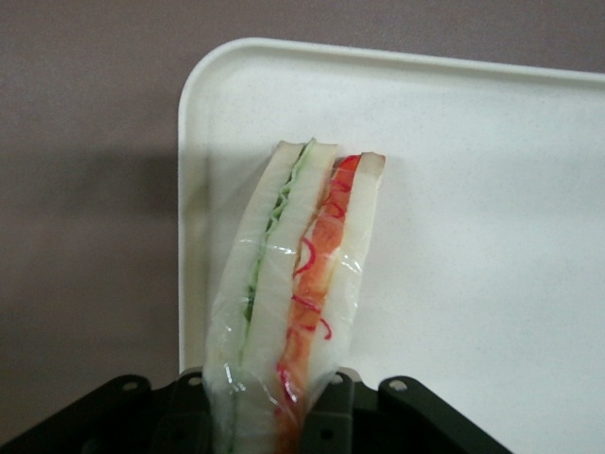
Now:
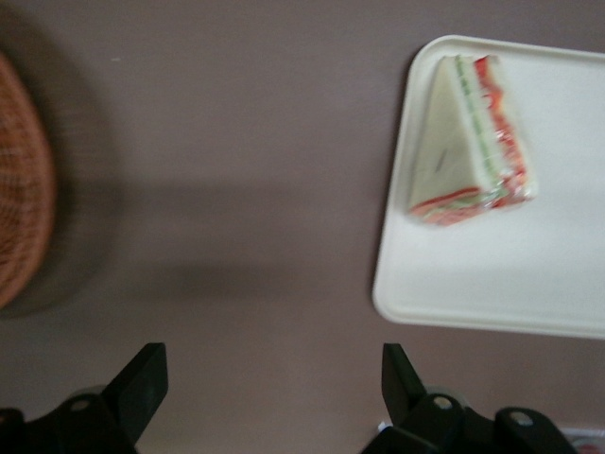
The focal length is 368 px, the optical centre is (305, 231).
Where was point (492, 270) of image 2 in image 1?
hidden
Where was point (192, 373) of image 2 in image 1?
out of view
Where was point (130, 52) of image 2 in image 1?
out of view
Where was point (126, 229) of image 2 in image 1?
out of view
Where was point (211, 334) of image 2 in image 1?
out of view
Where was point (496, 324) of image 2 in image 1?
out of view
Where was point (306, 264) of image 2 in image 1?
hidden
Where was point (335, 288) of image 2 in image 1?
out of view
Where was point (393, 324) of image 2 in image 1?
out of view
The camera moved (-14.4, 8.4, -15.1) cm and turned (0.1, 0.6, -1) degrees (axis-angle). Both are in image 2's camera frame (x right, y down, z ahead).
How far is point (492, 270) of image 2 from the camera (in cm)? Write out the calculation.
Match in image 1: hidden, so can't triangulate
Estimated depth ≈ 36.8 cm
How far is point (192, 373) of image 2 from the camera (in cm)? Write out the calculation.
Match in image 1: out of view, so can't triangulate
Estimated depth ≈ 39.1 cm
